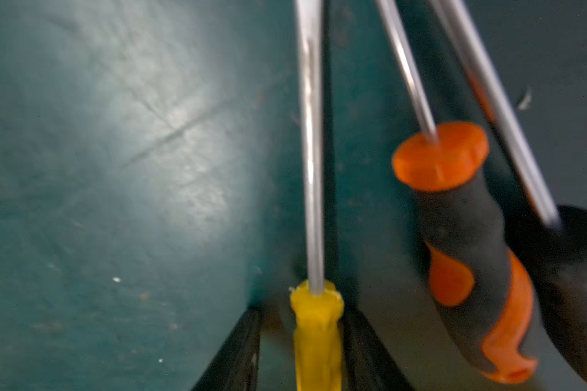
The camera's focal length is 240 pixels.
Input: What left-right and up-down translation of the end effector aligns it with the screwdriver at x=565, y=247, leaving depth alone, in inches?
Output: Right: 2.8 in, up: 1.8 in.
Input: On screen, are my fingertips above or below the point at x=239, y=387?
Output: Above.
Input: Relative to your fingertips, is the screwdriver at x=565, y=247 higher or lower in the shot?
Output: Higher.
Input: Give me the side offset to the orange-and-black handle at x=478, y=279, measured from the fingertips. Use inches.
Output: Right: 1.8 in.
